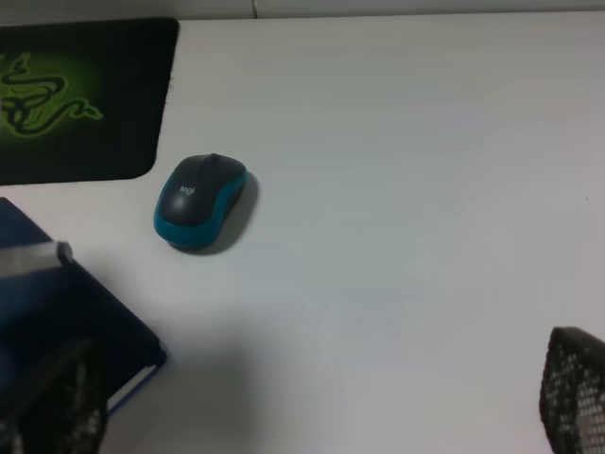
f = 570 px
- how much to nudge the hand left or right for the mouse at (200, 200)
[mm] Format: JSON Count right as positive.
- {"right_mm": -79}
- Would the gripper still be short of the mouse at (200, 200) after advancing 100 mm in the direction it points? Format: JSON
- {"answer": true}
